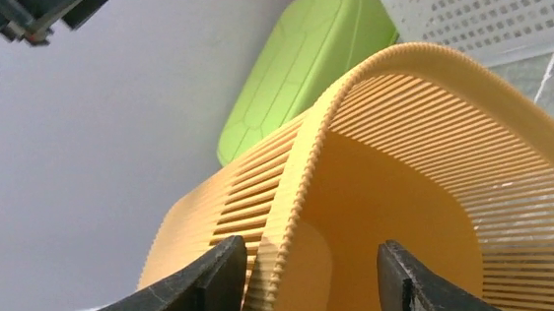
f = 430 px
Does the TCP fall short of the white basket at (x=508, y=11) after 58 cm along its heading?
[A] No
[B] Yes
A
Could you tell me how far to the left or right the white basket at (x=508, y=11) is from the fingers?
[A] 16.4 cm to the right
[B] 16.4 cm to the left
A
